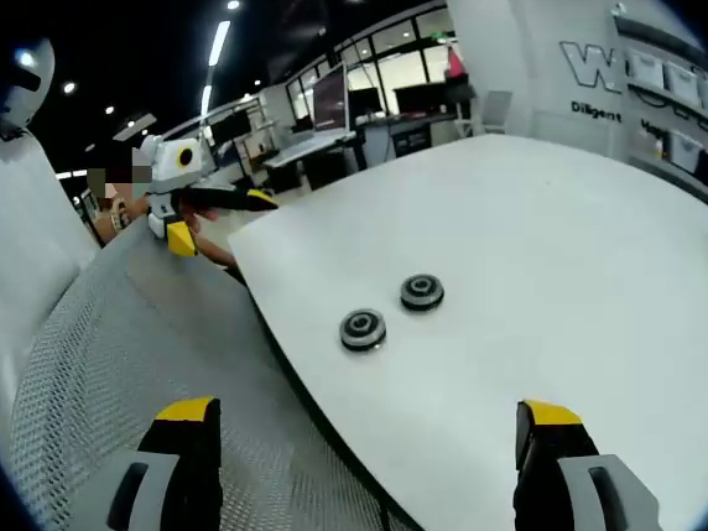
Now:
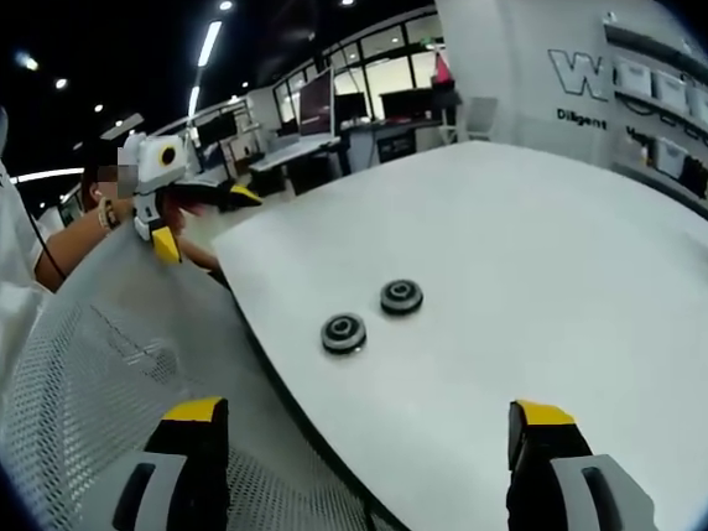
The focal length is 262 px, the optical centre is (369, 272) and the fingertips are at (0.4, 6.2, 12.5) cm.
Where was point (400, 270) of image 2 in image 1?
[419, 264]
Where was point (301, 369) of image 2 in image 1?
[319, 366]
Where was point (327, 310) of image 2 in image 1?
[346, 305]
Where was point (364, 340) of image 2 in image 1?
[384, 336]
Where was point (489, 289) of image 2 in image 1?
[509, 284]
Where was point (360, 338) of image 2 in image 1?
[380, 335]
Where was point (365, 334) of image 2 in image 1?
[385, 331]
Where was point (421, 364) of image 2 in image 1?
[441, 362]
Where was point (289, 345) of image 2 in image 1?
[306, 342]
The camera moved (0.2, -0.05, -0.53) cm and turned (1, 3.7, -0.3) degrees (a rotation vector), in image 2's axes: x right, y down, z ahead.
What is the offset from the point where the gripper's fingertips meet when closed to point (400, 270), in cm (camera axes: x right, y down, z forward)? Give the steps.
In image 1: (419, 264)
Lens distortion: small
With the camera's turn undone = (419, 264) rotated by (-1, -3.7, 0.3) degrees = (402, 269)
Shift in x = 402 - 400 = 2 px, too small to triangulate
Depth by eye ≈ 32.2 cm
Right of the camera = (x - centre x) * depth / focal length = (400 - 369) * 32.2 / 262 = 3.8 cm
Down from the camera = (y - centre y) * depth / focal length = (270 - 272) * 32.2 / 262 = -0.2 cm
From the fingertips = (right, down, depth) - fingertips = (3.8, -0.2, 32.2) - (0.4, 6.2, 12.5) = (3.4, -6.4, 19.7) cm
Between the fingers? no
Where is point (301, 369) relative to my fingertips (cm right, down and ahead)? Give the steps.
In image 1: (319, 366)
Lens distortion: small
With the camera's turn undone = (319, 366) rotated by (-1, -3.7, 0.3) degrees = (300, 372)
Shift in y = 372 - 369 = 3 px, too small to triangulate
Depth by eye ≈ 22.7 cm
Right of the camera ≈ -6.4 cm
Down from the camera ≈ 9.1 cm
From the fingertips = (right, down, depth) - fingertips = (-6.4, 9.1, 22.7) - (0.4, 6.2, 12.5) = (-6.8, 2.9, 10.2) cm
Between the fingers? no
